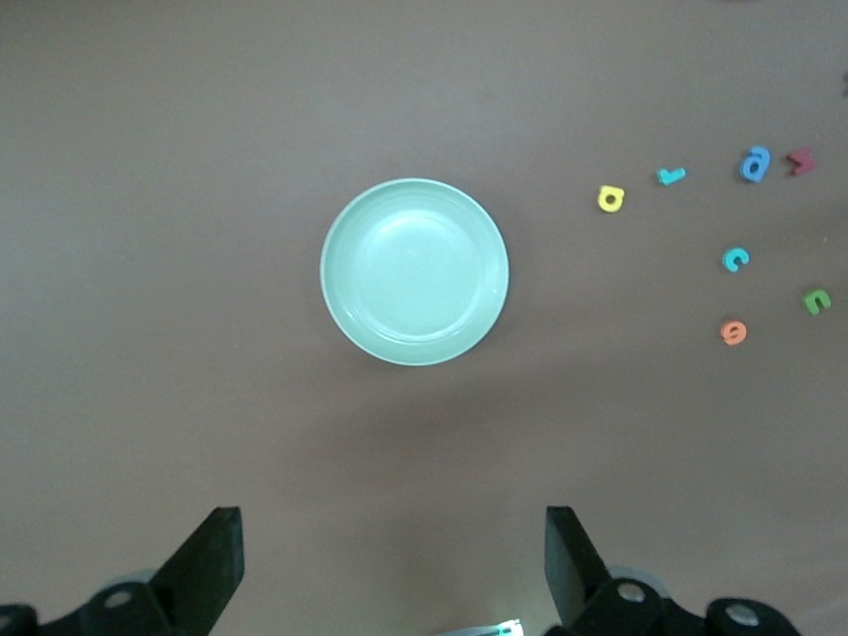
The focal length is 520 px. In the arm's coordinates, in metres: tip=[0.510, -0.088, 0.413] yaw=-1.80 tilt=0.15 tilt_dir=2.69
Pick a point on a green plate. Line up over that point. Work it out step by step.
Green plate: pixel (414, 257)
Where the gripper would land: (430, 294)
Error right in the image ≈ -0.017 m
Error up in the image ≈ 0.040 m
Image right, in the arm's axes = (cos(yaw), sin(yaw)) = (cos(-1.80), sin(-1.80)) = (-0.227, -0.974)
Image up, in the arm's axes = (-sin(yaw), cos(yaw)) = (0.974, -0.227)
Move = error right * image right + error up * image up = -0.017 * (-0.227, -0.974) + 0.040 * (0.974, -0.227) = (0.043, 0.007) m
New position = tip + move = (0.510, -0.088) + (0.043, 0.007) = (0.553, -0.081) m
Distance to move = sqrt(0.043^2 + 0.007^2) = 0.044 m
Lined up before moving (within 0.02 m)? 0.044 >= 0.02, so no
